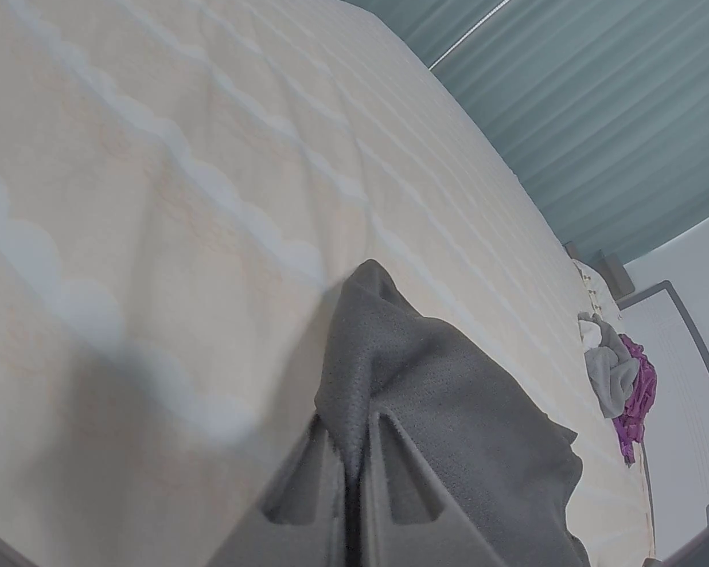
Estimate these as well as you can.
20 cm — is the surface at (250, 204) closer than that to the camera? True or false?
true
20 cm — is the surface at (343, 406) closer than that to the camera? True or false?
true
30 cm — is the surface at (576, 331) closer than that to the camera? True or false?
false
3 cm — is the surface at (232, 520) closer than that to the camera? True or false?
false
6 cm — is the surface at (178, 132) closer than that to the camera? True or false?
false
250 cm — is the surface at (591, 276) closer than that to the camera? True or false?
true
